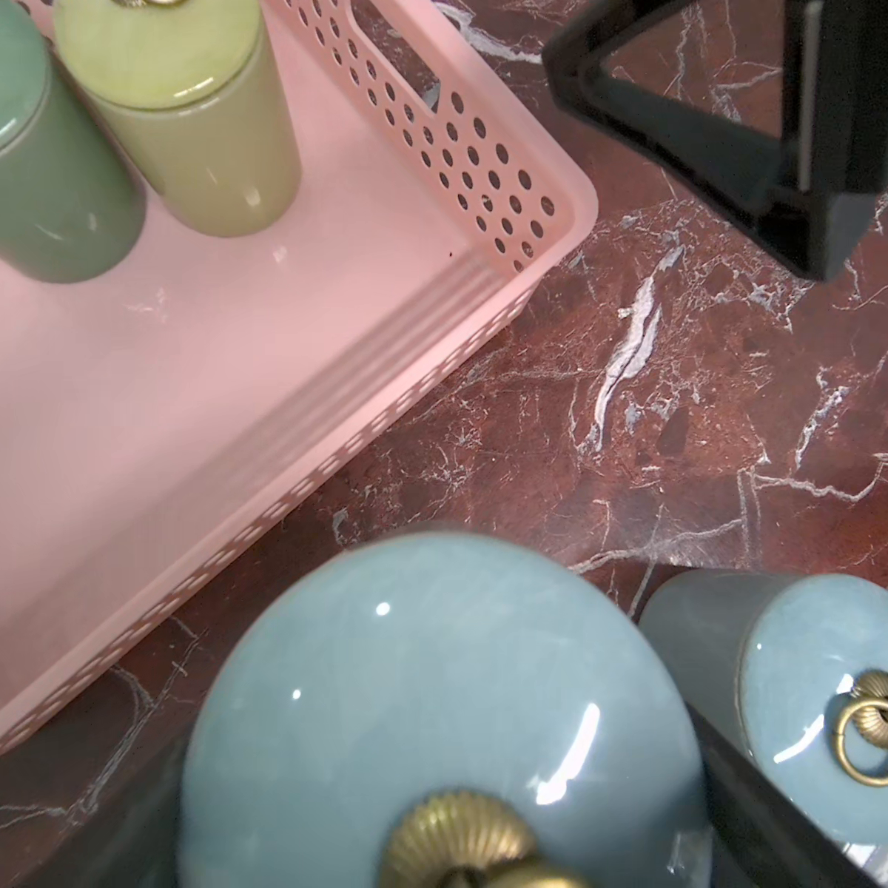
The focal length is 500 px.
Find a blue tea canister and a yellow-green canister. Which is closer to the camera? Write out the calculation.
Blue tea canister: at (445, 719), depth: about 6.4 cm
Yellow-green canister: at (173, 69), depth: about 18.6 cm
Compare the depths: 6.4 < 18.6
Closer: blue tea canister
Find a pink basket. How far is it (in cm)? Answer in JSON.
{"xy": [15, 454], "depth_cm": 24.1}
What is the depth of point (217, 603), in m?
0.240
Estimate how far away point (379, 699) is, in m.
0.065
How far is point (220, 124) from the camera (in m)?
0.204
